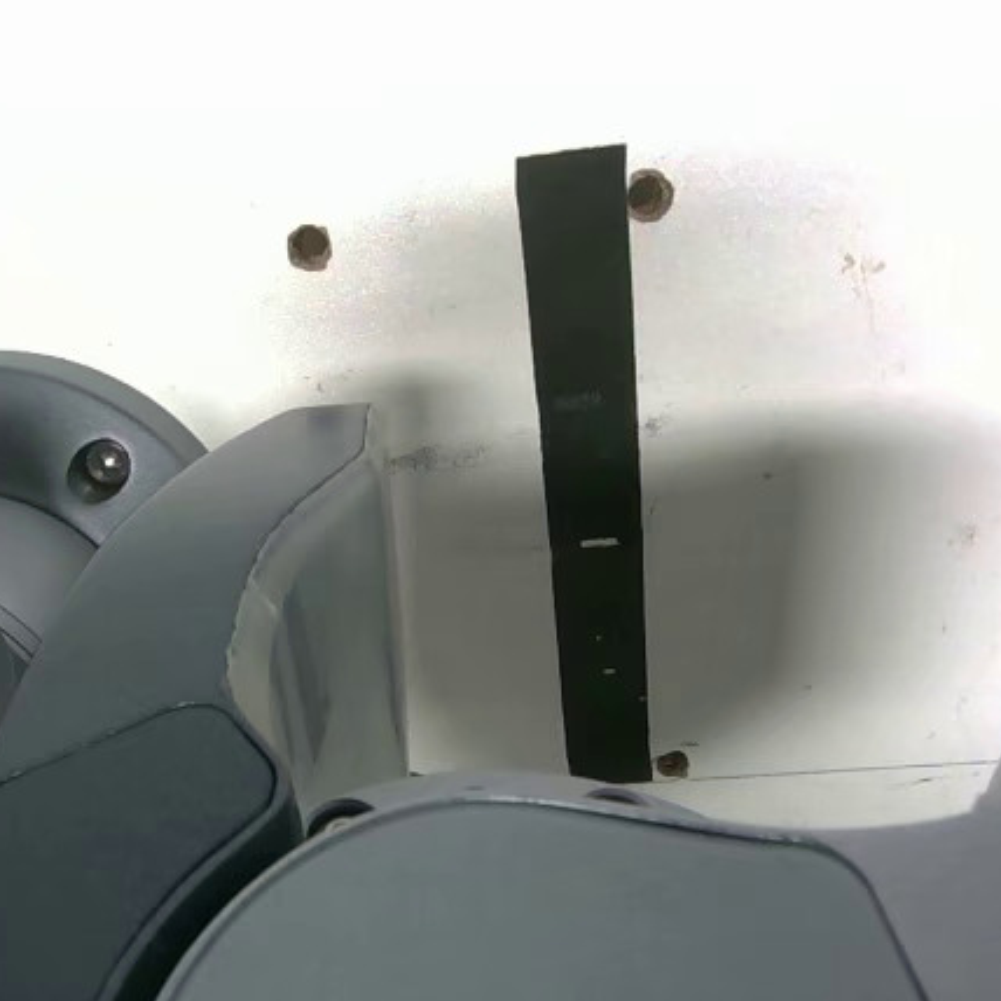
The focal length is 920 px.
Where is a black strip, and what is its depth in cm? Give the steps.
Location: (585, 461)
Endpoints: (543, 467), (639, 462)
Span in the image = √((639 − 543)² + (467 − 462)²) = 96 px
True span ≈ 2.0 cm
Depth = focal length × true span / span in the image = 920 × 2.0 / 96 = 19.2 cm
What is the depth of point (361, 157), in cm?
16.9
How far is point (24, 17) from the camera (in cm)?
16.2
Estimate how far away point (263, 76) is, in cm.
16.4
